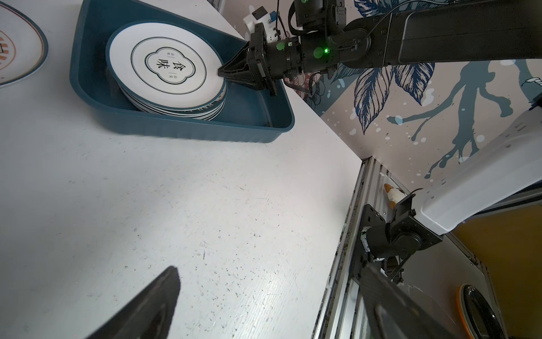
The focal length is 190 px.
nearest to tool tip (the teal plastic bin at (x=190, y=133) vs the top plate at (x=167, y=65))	the teal plastic bin
